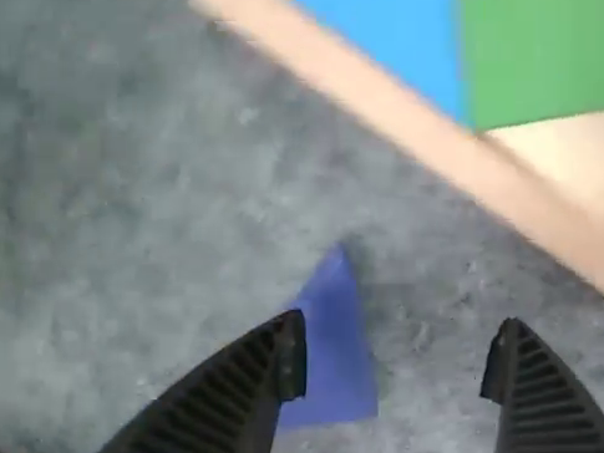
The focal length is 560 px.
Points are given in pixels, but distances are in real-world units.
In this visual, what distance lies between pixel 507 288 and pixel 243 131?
0.241 feet

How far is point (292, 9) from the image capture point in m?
0.111

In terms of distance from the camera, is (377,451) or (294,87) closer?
(294,87)

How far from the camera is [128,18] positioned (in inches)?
4.75

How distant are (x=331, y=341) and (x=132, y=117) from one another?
69 millimetres

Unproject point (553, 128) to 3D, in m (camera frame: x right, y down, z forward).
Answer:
(0.053, -0.021, 0.115)

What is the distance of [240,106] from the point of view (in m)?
0.124

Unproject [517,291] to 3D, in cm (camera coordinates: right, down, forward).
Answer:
(5.3, 1.6, 13.4)

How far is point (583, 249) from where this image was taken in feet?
0.402

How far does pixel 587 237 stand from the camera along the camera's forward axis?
0.122 meters

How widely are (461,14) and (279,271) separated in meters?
0.070

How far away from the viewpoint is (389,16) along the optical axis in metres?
0.109

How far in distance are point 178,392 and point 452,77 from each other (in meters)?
0.080

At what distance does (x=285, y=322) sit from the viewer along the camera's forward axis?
0.119m

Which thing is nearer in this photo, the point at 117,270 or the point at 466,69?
the point at 466,69

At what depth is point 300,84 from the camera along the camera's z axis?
0.121 meters

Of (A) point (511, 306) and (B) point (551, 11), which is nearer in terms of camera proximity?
(B) point (551, 11)

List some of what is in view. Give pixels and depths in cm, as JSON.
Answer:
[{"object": "tray", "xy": [536, 197], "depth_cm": 12.0}, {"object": "dark blue triangle", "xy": [326, 346], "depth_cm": 13.7}]
